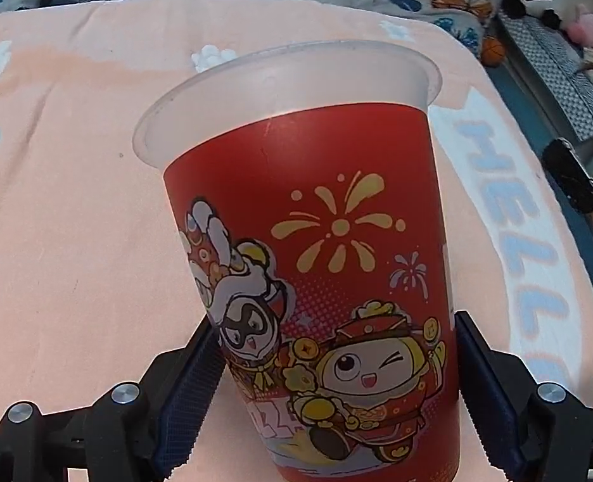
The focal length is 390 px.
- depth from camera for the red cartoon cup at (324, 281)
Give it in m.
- The camera is 0.075 m from the red cartoon cup at (324, 281).
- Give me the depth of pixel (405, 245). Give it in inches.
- 3.1 in.
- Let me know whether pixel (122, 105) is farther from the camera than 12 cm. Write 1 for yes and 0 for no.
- 1
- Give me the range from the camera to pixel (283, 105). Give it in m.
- It's about 0.070 m away.
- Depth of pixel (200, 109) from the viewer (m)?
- I'd say 0.072 m.
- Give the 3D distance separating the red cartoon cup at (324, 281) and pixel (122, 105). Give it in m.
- Roughly 0.251 m.
